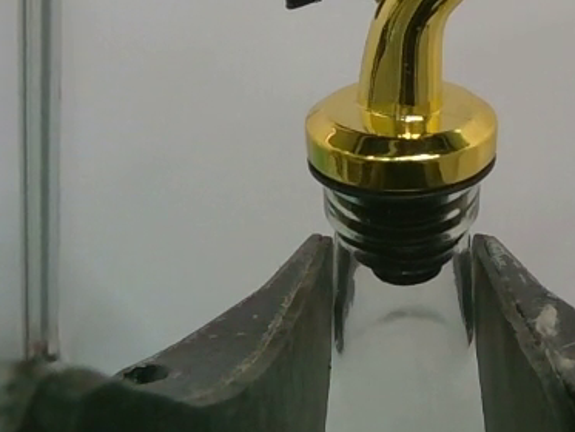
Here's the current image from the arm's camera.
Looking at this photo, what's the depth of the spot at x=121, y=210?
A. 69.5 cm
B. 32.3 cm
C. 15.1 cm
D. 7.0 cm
A

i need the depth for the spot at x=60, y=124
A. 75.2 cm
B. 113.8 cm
A

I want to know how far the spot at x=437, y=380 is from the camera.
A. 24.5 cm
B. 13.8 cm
B

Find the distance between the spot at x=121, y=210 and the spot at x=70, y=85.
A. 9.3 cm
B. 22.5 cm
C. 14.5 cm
C

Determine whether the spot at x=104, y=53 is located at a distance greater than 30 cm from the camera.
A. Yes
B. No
A

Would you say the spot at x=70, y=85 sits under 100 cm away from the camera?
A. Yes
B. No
A

